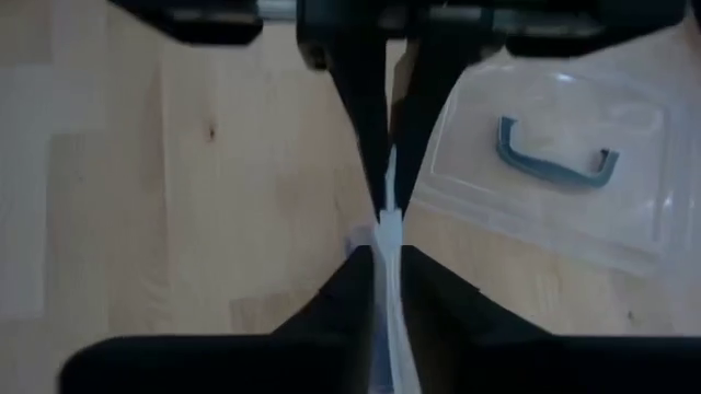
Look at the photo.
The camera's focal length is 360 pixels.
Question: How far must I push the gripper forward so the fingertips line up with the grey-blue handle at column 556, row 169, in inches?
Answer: Estimated 7.7 inches.

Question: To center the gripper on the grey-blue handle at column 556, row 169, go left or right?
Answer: For the grey-blue handle at column 556, row 169, it's right.

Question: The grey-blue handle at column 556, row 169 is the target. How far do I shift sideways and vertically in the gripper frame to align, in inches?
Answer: Shift 6.4 inches right and 1.0 inches down.

